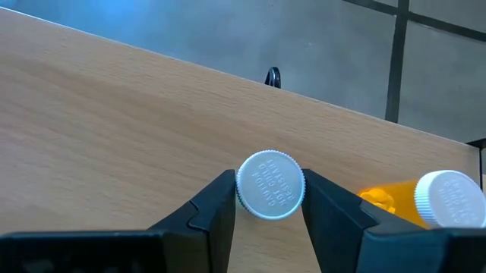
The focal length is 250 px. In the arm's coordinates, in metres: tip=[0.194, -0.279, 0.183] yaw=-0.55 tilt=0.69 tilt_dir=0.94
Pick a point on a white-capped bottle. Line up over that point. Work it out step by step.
White-capped bottle: at (271, 184)
Going straight down, the gripper lands at: (272, 178)
Error right in the image ≈ -0.003 m
Error up in the image ≈ -0.005 m
Image right, in the arm's axes = (cos(yaw), sin(yaw)) = (cos(-0.55), sin(-0.55)) = (0.853, -0.523)
Image up, in the arm's axes = (-sin(yaw), cos(yaw)) = (0.523, 0.853)
Move = error right × image right + error up × image up = -0.003 × (0.853, -0.523) + (-0.005) × (0.523, 0.853) = (-0.005, -0.003) m
New position = tip + move = (0.194, -0.279) + (-0.005, -0.003) = (0.189, -0.282) m
Length of the move = √((-0.005)² + (-0.003)²) = 0.006 m
Lined up before moving (within 0.02 m)? 0.006 < 0.02, so yes
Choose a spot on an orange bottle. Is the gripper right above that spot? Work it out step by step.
Orange bottle: at (425, 199)
Going straight down, the gripper lands at: (272, 178)
Error right in the image ≈ 0.061 m
Error up in the image ≈ -0.010 m
Image right, in the arm's axes = (cos(yaw), sin(yaw)) = (cos(-0.55), sin(-0.55)) = (0.853, -0.523)
Image up, in the arm's axes = (-sin(yaw), cos(yaw)) = (0.523, 0.853)
Move = error right × image right + error up × image up = 0.061 × (0.853, -0.523) + (-0.010) × (0.523, 0.853) = (0.047, -0.040) m
New position = tip + move = (0.194, -0.279) + (0.047, -0.040) = (0.241, -0.319) m
Length of the move = √(0.047² + (-0.040)²) = 0.062 m
Lined up (within 0.02 m)? 0.062 ≥ 0.02, so no
